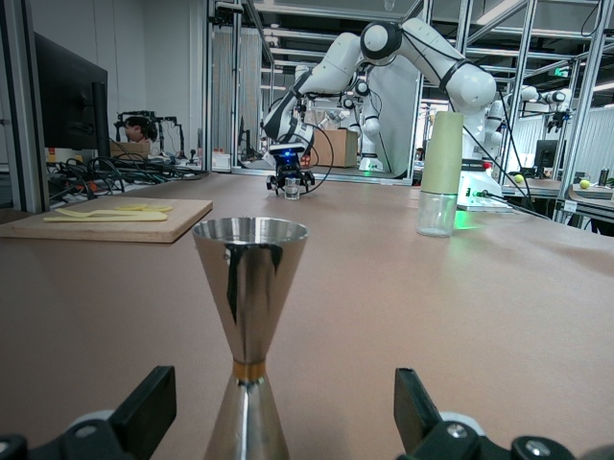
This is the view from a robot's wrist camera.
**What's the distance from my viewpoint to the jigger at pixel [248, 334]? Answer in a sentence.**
The z-distance from the camera to the jigger at pixel [248, 334] is 6 inches.

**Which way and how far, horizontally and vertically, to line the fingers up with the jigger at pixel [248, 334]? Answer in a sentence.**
In the plane normal to the approach direction, the tool must move to align with the jigger at pixel [248, 334] by 1 inch left and 1 inch up.

